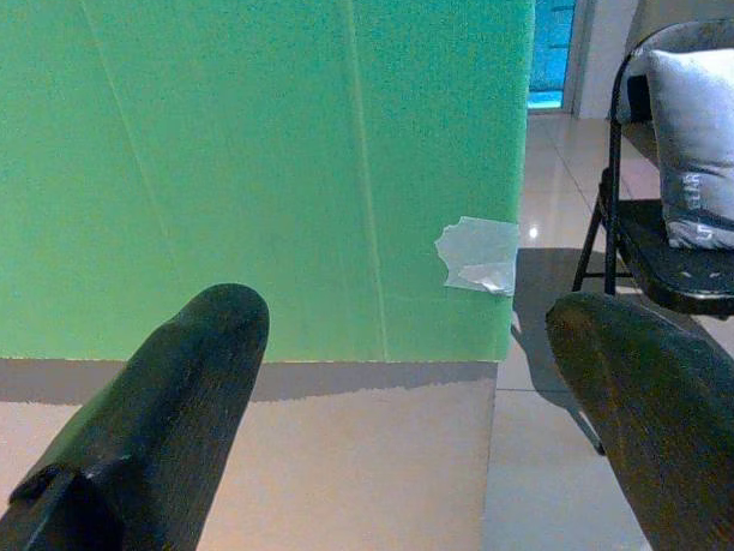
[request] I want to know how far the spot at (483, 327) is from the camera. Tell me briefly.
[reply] Estimated at 10.4 inches.
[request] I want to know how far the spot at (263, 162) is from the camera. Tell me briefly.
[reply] Estimated at 8.6 inches.
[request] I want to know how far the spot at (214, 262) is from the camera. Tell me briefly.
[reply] Estimated at 10.0 inches.
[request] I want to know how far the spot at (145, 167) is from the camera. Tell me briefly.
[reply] Estimated at 8.9 inches.
